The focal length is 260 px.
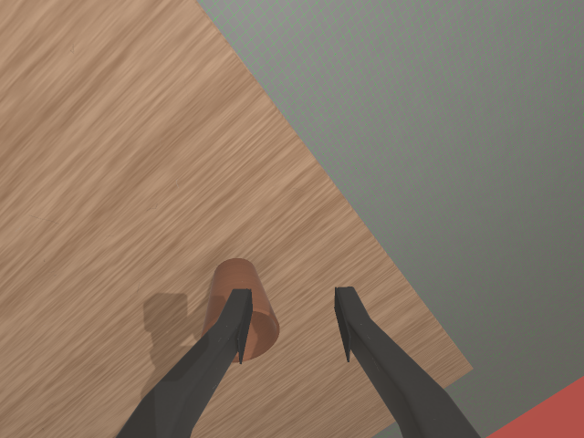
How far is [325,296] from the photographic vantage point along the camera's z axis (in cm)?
36.3

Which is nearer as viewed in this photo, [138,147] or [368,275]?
[138,147]

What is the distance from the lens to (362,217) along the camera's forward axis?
1140 millimetres

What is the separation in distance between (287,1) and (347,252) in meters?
0.757

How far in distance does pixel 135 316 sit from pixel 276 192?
0.216 m

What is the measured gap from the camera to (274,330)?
249 millimetres

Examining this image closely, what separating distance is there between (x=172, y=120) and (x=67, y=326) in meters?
0.253

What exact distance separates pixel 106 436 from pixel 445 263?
1.528 m

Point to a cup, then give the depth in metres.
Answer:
[260,323], 0.272 metres

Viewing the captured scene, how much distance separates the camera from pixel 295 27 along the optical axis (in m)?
0.757

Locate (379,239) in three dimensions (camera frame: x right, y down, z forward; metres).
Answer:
(0.407, 0.096, 1.224)

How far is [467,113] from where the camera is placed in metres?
1.031

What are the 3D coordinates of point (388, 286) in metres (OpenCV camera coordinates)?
(0.143, 0.101, 0.388)

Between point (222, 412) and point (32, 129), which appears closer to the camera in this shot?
point (32, 129)

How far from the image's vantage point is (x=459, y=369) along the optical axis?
1.905 feet

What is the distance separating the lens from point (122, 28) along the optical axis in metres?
0.185

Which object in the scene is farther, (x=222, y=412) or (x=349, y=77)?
(x=349, y=77)

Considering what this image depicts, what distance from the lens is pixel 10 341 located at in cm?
27.5
